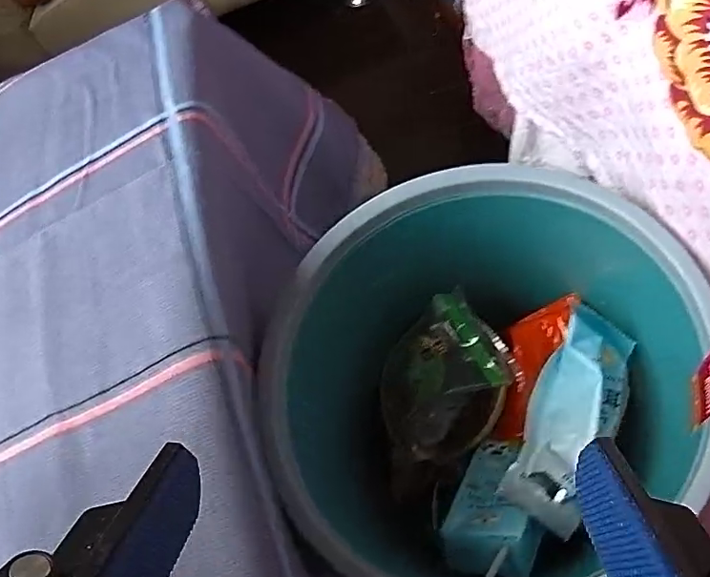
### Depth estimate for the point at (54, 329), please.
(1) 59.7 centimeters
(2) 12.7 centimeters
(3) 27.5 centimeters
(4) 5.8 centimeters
(3) 27.5 centimeters

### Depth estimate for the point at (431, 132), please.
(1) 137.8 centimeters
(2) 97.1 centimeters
(2) 97.1 centimeters

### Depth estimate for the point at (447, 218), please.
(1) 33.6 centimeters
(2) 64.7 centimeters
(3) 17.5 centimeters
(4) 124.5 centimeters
(1) 33.6 centimeters

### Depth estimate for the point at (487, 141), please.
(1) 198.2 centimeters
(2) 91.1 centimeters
(2) 91.1 centimeters

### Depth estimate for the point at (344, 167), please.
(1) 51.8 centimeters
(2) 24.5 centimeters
(1) 51.8 centimeters

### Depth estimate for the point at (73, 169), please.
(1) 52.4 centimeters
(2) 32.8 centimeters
(2) 32.8 centimeters

